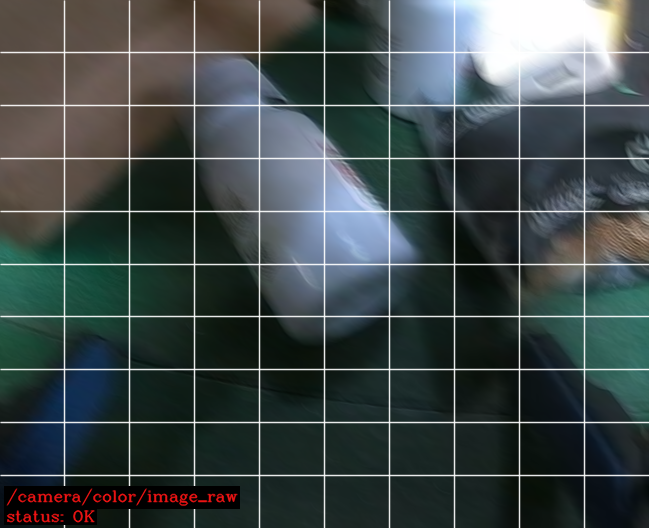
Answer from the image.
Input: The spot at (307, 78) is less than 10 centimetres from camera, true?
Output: no
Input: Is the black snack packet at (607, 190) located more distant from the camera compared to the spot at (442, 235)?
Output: no
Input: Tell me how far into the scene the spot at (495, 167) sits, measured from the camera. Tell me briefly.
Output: I'd say 10.9 centimetres.
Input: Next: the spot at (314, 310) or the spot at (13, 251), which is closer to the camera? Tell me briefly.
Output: Pretty sure it's the spot at (314, 310).
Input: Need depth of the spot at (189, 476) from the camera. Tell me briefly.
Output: Approximately 10.6 centimetres.
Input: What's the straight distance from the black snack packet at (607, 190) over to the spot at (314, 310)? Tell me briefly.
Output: Close to 7.8 centimetres.
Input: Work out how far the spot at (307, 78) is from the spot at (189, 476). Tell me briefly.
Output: Close to 14.0 centimetres.
